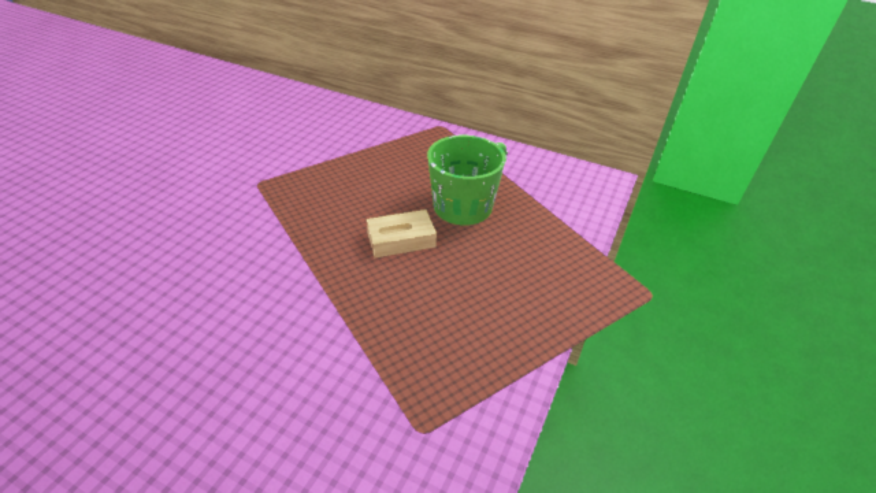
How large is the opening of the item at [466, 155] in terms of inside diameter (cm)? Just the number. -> 8.2
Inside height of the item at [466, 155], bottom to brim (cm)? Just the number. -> 7.1
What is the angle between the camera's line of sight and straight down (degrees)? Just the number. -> 47
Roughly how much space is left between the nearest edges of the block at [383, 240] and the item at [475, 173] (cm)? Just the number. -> 1.7
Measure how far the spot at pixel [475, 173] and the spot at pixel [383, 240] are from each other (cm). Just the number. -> 16.0
